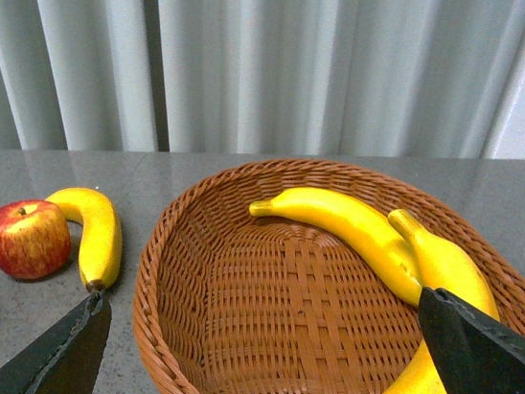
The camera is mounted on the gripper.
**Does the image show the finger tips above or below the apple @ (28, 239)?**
below

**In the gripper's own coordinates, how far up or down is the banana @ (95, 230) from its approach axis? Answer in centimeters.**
12.6 centimeters down

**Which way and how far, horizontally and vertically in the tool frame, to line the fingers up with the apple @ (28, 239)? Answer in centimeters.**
17.7 centimeters left, 11.5 centimeters down

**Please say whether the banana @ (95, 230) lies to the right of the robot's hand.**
no

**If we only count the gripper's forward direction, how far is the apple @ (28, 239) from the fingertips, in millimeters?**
198 millimeters

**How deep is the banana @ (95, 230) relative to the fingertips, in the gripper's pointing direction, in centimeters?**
22.9 centimeters

